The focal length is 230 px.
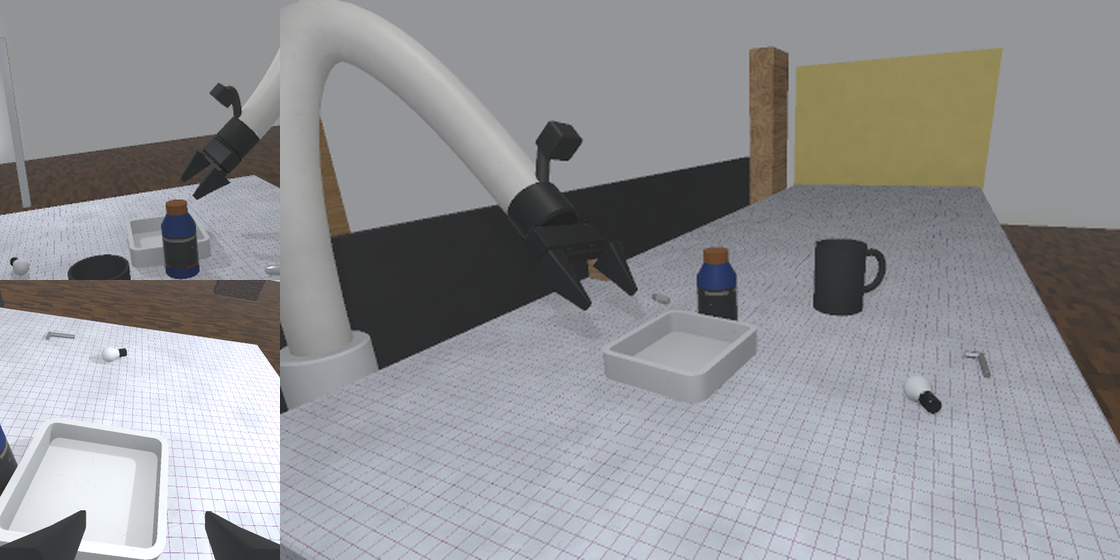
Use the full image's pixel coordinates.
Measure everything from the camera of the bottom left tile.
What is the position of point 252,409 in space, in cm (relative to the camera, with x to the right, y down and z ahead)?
(17.4, -1.6, 35.2)

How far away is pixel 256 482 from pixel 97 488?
0.177 meters

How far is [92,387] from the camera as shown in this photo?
34.0 centimetres

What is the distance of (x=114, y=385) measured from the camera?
34.9 cm

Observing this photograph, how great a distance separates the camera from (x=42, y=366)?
0.359m

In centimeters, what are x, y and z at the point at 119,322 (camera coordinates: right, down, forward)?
(-17.8, -83.3, 198.4)

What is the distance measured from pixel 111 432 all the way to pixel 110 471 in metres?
0.040

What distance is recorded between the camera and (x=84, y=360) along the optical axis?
383mm

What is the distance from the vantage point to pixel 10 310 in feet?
1.527

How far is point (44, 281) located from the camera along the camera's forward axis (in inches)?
94.61

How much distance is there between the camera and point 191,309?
2450 mm

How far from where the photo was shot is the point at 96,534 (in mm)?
205

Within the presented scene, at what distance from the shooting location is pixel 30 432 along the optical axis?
0.896 feet

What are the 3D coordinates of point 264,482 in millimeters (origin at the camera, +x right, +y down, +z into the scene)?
(143, 72, 264)

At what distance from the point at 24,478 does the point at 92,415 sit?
11.4 centimetres
